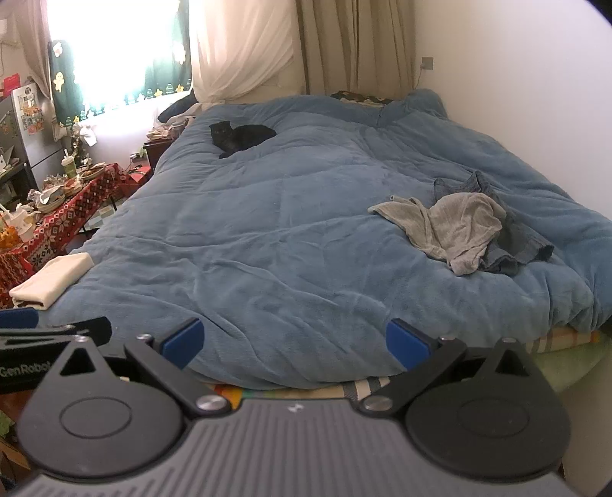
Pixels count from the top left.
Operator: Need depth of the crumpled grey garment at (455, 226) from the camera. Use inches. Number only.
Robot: 21.2
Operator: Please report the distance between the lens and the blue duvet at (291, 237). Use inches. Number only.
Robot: 23.3
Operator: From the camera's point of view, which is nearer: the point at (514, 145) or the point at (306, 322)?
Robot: point at (306, 322)
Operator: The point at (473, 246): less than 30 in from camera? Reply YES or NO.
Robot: YES.
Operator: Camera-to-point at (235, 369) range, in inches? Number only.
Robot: 14.9
